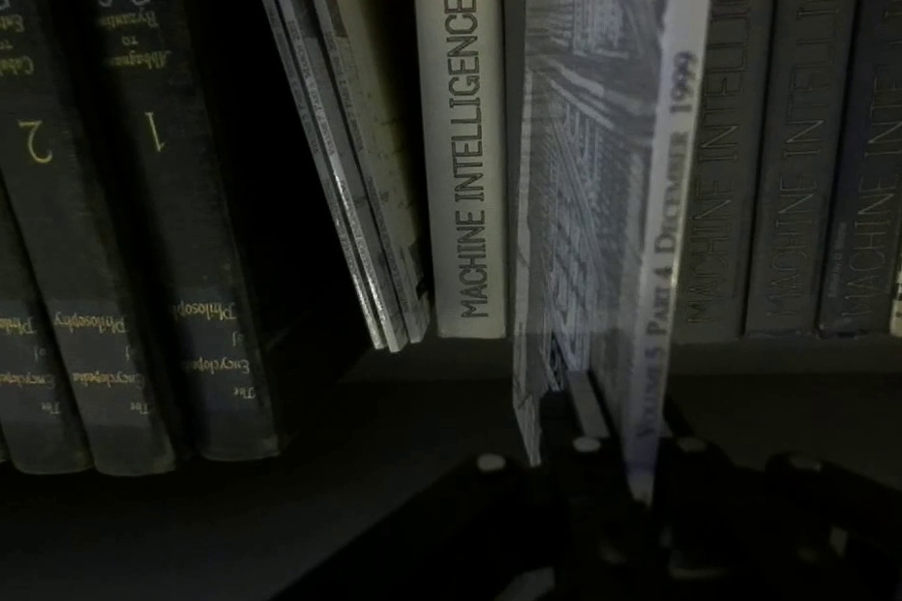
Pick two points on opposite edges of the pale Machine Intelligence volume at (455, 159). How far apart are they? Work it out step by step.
Actual size ~ 4.1 cm
Edges: (426, 160), (504, 158)
Size in the image = sqrt((504 - 426)**2 + (160 - 158)**2) = 78 px
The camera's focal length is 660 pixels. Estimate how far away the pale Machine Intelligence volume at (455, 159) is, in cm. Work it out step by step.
Distance from the camera = focal length * actual size / size in the image = 660 * 4.1 / 78 = 34.7 cm
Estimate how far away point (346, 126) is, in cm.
31.4
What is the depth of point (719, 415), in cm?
48.4
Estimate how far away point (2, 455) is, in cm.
33.3
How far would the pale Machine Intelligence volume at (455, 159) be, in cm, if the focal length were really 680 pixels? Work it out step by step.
Distance from the camera = focal length * actual size / size in the image = 680 * 4.1 / 78 = 35.7 cm
